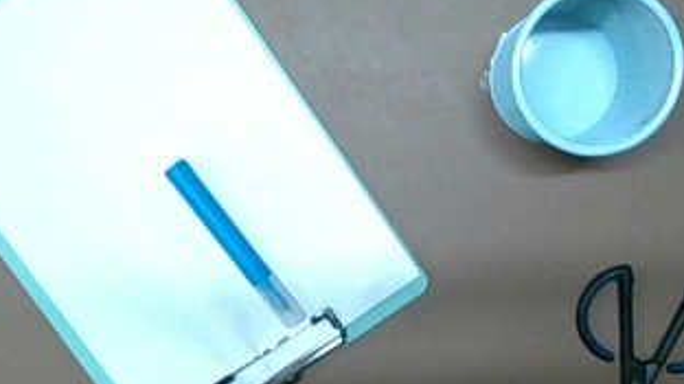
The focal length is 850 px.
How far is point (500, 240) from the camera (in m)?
0.550
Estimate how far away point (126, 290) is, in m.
0.557
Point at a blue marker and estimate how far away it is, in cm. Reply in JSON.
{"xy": [187, 183], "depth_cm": 53.1}
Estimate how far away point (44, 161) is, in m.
0.547
